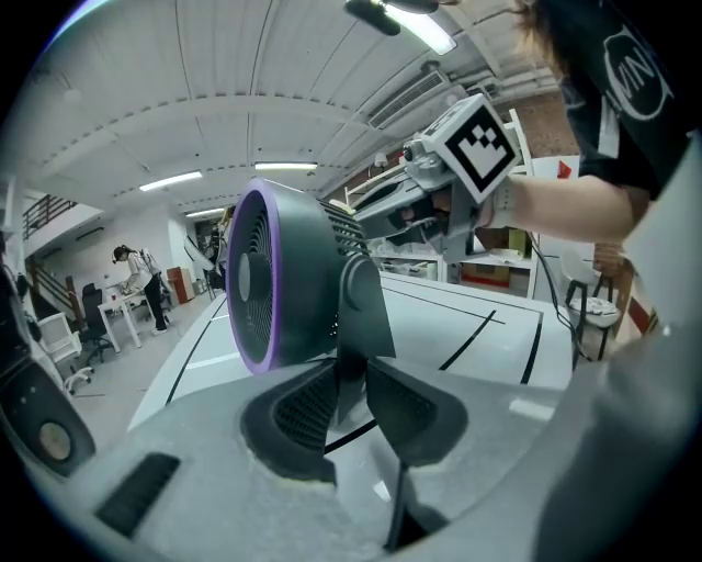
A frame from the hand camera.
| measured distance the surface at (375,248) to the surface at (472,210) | 107.9 in |
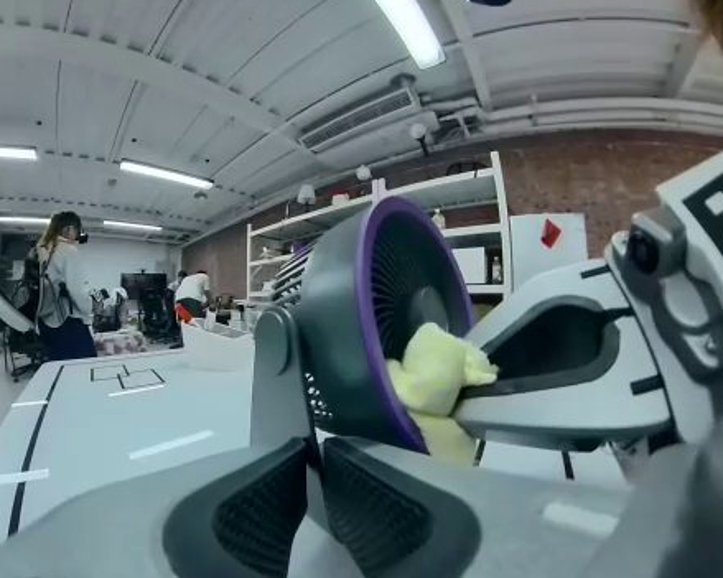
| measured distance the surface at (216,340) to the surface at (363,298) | 15.6 in |
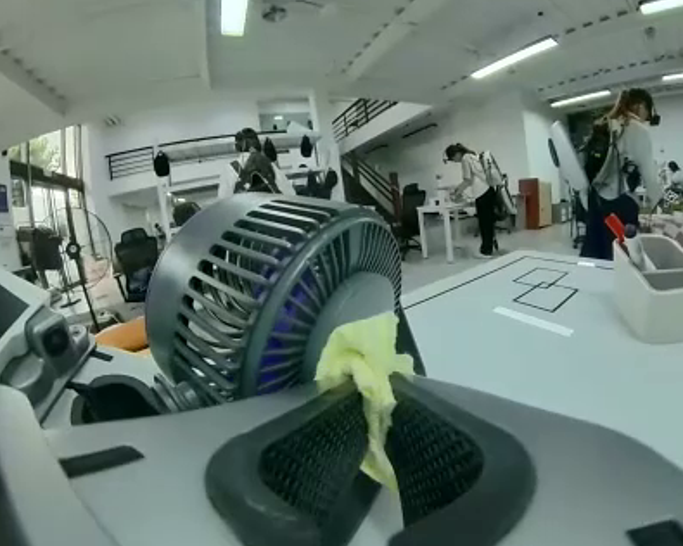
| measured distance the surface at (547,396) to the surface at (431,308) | 9.0 in |
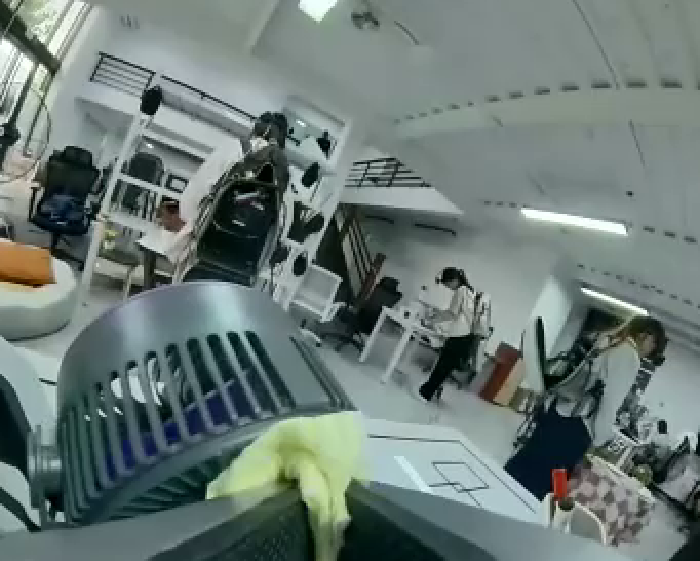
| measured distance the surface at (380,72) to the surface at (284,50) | 45.4 in |
